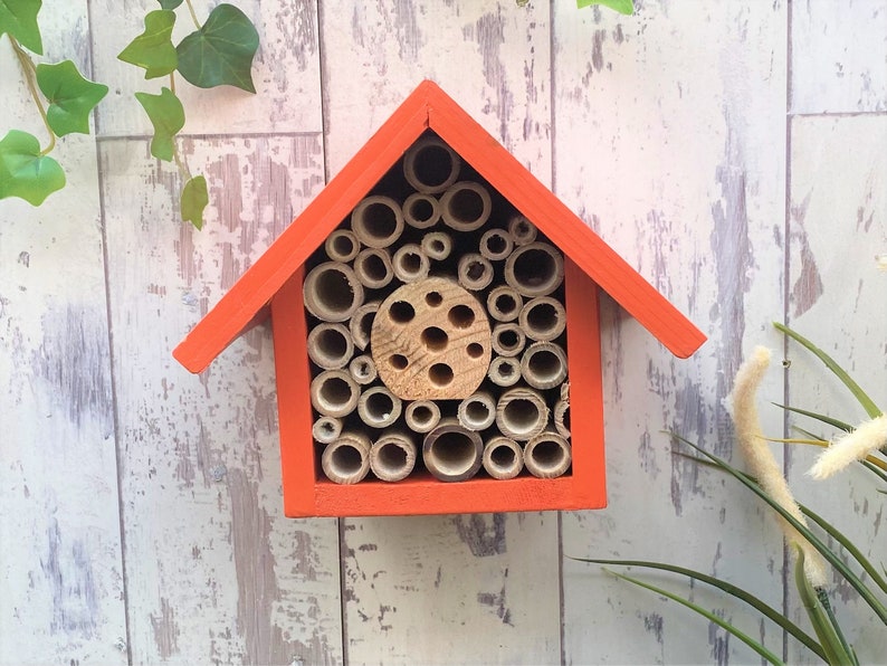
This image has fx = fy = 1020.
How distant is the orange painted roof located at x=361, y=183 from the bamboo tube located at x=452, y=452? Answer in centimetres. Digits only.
10.7
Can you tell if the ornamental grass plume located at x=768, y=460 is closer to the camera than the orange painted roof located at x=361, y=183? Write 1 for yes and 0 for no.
0
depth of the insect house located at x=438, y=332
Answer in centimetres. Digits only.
37.1
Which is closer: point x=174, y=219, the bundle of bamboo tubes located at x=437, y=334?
bundle of bamboo tubes located at x=437, y=334
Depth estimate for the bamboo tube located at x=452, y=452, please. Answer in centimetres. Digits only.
38.0
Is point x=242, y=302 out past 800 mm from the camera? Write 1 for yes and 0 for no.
0
